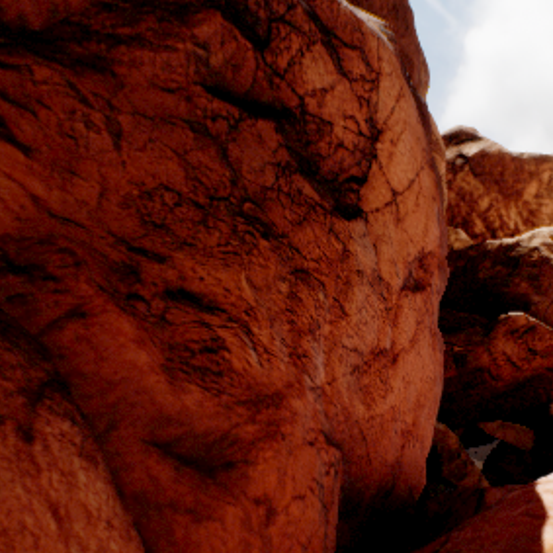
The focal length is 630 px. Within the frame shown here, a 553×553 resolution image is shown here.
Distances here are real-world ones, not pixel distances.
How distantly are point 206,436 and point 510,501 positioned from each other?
7287mm

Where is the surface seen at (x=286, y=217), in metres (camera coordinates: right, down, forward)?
(0.28, -1.09, 12.55)

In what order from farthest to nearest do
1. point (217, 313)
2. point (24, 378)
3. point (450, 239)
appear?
point (450, 239) → point (217, 313) → point (24, 378)

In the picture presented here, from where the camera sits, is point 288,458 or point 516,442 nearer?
point 288,458

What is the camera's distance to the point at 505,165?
156 feet

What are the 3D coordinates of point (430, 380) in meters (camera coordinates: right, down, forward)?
(4.50, 3.02, 17.35)

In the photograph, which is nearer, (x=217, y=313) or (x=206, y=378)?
(x=206, y=378)

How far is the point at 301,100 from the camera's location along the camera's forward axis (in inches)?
601

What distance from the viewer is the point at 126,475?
7.50 meters

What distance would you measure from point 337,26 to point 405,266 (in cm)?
633

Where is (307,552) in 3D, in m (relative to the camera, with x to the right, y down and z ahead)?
(0.53, 4.43, 9.65)

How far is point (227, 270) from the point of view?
10.3 metres

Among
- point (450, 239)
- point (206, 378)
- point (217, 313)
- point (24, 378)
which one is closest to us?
point (24, 378)

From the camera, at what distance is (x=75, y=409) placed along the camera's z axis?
750 cm

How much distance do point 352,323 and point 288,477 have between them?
4.91 m

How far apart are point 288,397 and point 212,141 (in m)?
5.56

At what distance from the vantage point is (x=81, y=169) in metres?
10.1

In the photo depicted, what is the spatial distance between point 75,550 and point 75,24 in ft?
31.6

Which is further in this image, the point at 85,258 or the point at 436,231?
the point at 436,231

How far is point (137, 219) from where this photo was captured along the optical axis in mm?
10135

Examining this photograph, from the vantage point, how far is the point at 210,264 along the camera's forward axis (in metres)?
10.2

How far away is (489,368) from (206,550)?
25992 mm

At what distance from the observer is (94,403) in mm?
7672
